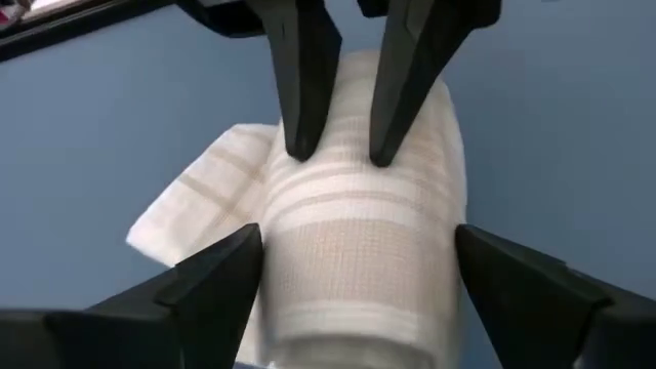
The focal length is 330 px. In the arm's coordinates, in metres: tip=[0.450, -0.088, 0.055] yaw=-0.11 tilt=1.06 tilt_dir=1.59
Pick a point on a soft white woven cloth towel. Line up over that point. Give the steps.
Soft white woven cloth towel: at (358, 246)
Where the gripper would land: (361, 246)
Offset right in the image ~ 0.001 m
Offset up in the image ~ -0.008 m
Image right, in the arm's axes = (cos(yaw), sin(yaw)) = (cos(-0.11), sin(-0.11)) = (0.994, -0.110)
Image up, in the arm's axes = (-sin(yaw), cos(yaw)) = (0.110, 0.994)
Move = offset right * image right + offset up * image up = 0.001 * (0.994, -0.110) + (-0.008) * (0.110, 0.994) = (0.000, -0.008) m
New position = tip + move = (0.450, -0.088) + (0.000, -0.008) = (0.450, -0.096) m
Distance to move = sqrt(0.000**2 + (-0.008)**2) = 0.008 m
Lined up before the move (within 0.02 m)? 0.008 < 0.02, so yes
